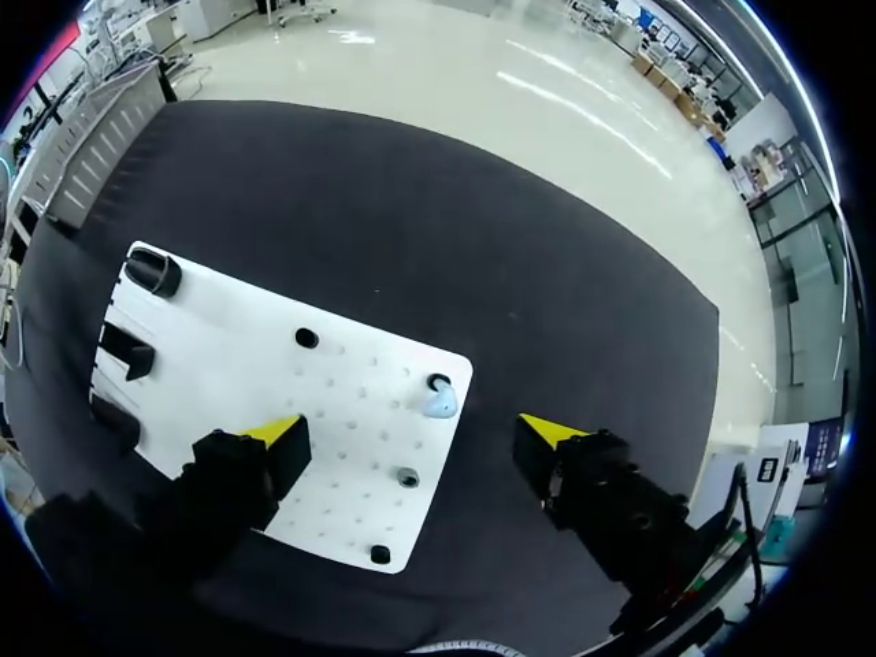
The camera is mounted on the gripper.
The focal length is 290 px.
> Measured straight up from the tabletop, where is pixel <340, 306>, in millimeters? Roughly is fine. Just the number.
0
